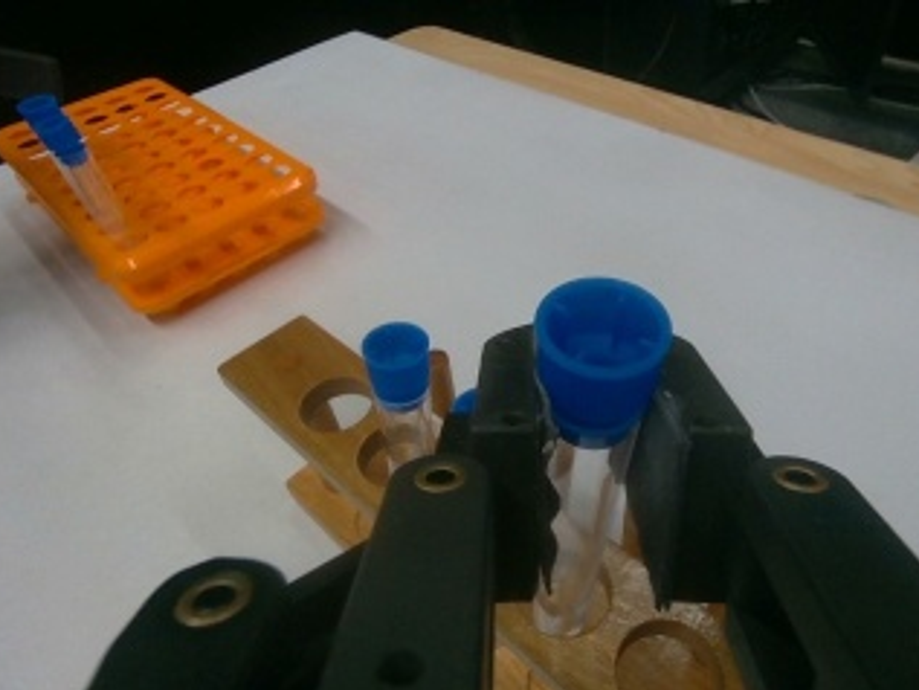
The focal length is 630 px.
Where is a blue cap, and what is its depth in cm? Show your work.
Location: (601, 320)
Edges: (603, 279), (603, 445)
Size in the image = 445 - 279 = 166 px
Real size: about 2.1 cm
Depth = focal length * real size / size in the image = 630 * 2.1 / 166 = 8.0 cm
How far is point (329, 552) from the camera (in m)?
0.25
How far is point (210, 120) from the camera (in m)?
0.43
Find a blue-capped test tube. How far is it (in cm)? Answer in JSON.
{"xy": [53, 129], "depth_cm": 28.4}
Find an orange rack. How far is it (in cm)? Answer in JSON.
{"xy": [215, 195], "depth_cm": 36.2}
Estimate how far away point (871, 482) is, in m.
0.26
